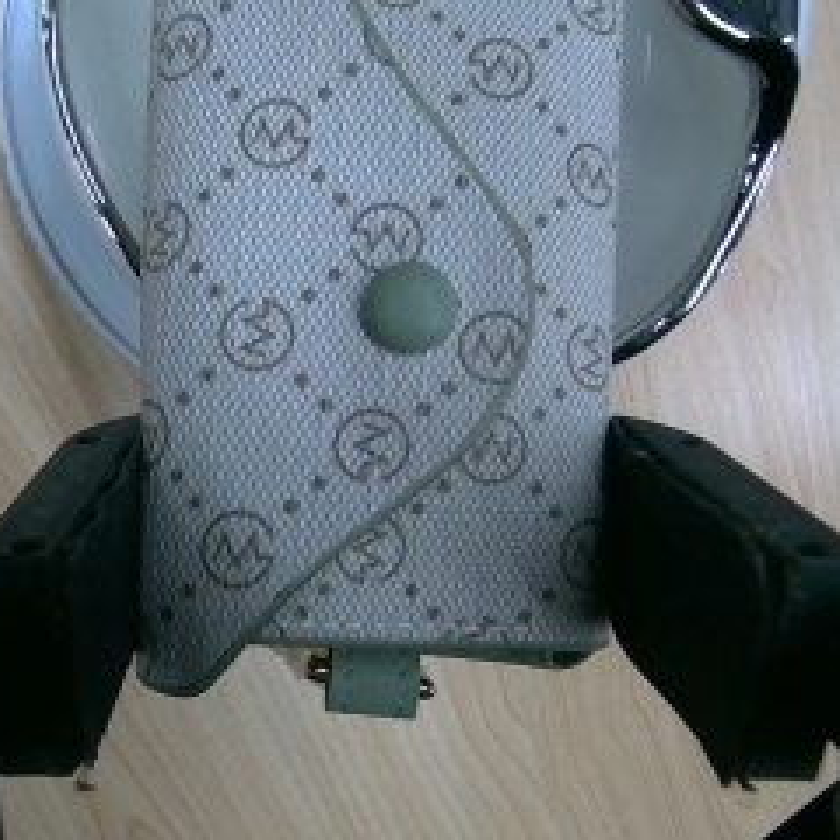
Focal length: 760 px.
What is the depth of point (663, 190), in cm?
13.7
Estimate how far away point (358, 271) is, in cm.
8.5
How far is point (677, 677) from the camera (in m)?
0.078
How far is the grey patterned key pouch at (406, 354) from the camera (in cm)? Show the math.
Physical span ≈ 5.3 cm
Edge pixels: (145, 349), (607, 359)
Span in pixels = sqrt((607 - 145)^2 + (359 - 349)^2) = 462 px
Distance from the camera = focal length * physical span / span in pixels = 760 * 5.3 / 462 = 8.7 cm
